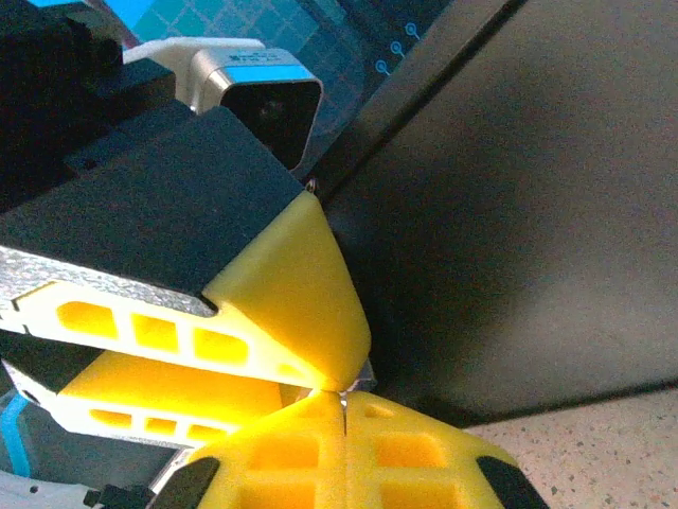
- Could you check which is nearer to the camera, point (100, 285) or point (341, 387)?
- point (100, 285)
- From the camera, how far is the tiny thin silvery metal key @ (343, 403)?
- around 3 inches
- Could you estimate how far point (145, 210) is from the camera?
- around 3 inches
